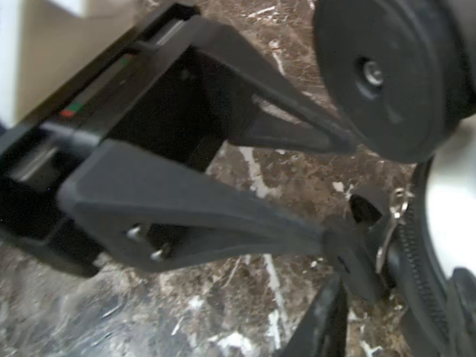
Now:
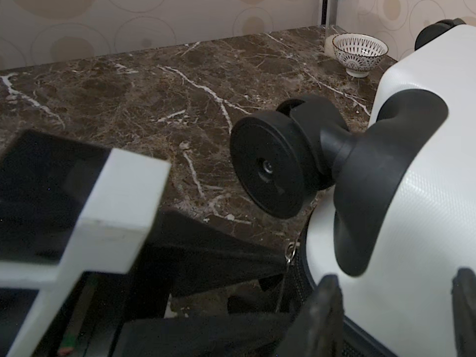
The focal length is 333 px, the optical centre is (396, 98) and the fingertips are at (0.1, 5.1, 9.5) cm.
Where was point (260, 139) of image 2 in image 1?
[364, 19]
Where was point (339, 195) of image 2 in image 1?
out of view
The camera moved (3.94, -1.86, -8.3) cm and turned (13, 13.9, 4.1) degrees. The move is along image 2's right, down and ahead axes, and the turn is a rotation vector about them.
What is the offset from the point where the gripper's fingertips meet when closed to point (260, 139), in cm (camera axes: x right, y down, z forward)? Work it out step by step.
Same point in image 1: (364, 19)
Lens distortion: small, but non-square pixels can throw off triangulation
Depth ≈ 17.2 cm
Right of the camera = (x - centre x) · depth / focal length = (260 - 396) · 17.2 / 333 = -7.0 cm
Down from the camera = (y - centre y) · depth / focal length = (139 - 98) · 17.2 / 333 = 2.1 cm
From the fingertips = (right, down, depth) - fingertips = (-7.0, 2.1, 17.2) - (0.1, 5.1, 9.5) = (-7.1, -3.0, 7.7) cm
Is that point where the fingertips would close? no
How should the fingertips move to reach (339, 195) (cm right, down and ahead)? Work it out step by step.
Same point in image 1: out of view, so can't triangulate
Depth ≈ 14.8 cm
Right of the camera ≈ -2.5 cm
Down from the camera ≈ 4.0 cm
From the fingertips = (right, down, depth) - fingertips = (-2.5, 4.0, 14.8) - (0.1, 5.1, 9.5) = (-2.6, -1.1, 5.3) cm
Is that point where the fingertips would close? no
